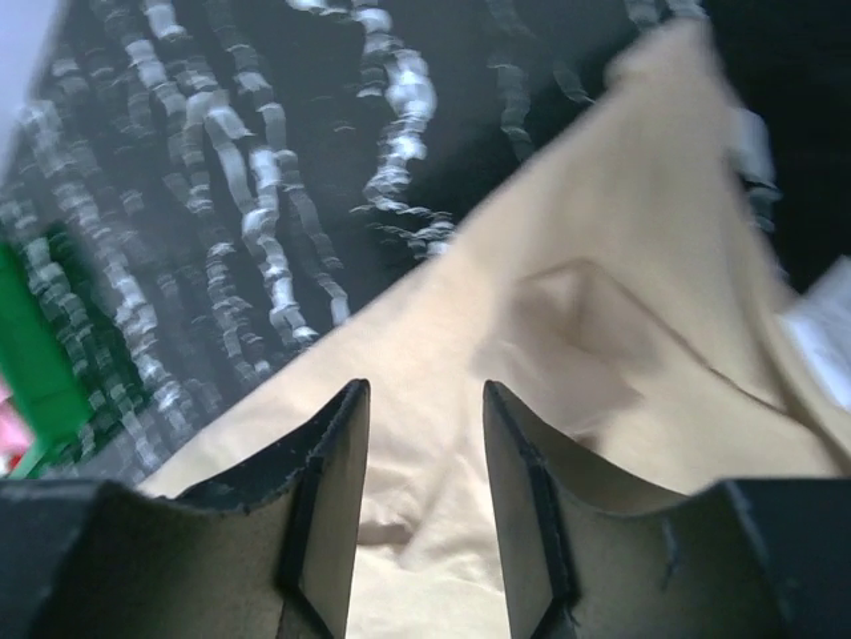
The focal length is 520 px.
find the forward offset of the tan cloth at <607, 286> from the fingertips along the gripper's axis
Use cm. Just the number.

4.3

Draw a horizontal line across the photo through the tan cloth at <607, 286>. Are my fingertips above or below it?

below

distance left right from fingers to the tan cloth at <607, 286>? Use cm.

6.2 to the right

